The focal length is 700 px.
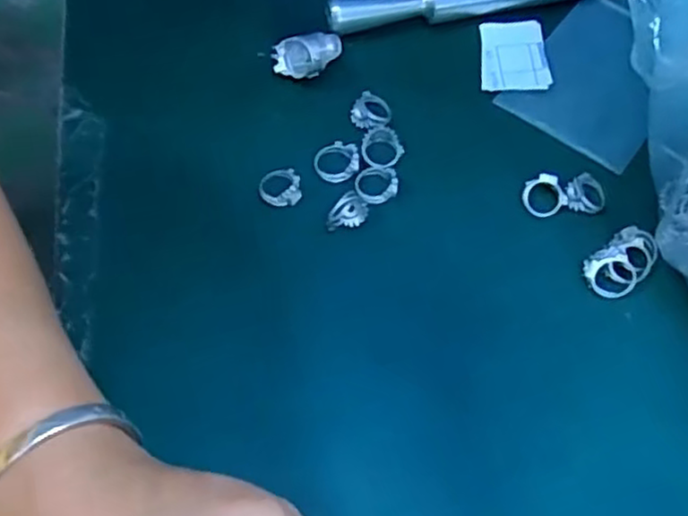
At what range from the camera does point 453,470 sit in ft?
1.019

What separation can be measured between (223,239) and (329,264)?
0.182ft

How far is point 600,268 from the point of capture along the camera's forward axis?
341 mm

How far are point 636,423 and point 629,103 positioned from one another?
0.579ft

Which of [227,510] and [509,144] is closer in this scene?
[227,510]

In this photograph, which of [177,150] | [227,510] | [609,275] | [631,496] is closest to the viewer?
[227,510]

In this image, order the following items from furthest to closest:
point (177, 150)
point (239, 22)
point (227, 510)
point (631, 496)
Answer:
1. point (239, 22)
2. point (177, 150)
3. point (631, 496)
4. point (227, 510)

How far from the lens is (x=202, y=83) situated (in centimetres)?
41.2

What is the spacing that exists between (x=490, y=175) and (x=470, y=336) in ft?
0.304

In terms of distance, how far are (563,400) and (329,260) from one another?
0.128m

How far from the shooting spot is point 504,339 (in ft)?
1.101

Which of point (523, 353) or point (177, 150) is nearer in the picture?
point (523, 353)

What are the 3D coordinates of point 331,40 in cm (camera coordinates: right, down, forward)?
(-0.7, -12.3, 39.6)

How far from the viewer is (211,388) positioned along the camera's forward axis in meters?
0.311

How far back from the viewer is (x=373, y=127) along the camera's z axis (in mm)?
380

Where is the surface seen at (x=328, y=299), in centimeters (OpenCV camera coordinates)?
(-0.8, 2.0, 33.9)

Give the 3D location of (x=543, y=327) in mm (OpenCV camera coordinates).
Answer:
(96, 33, 338)

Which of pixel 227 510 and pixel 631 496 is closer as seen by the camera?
pixel 227 510

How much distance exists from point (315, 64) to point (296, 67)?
1.2 centimetres

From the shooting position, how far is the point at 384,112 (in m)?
0.385

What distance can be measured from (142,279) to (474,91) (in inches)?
8.25

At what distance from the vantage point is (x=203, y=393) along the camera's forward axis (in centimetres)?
30.9

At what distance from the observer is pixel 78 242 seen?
0.347m
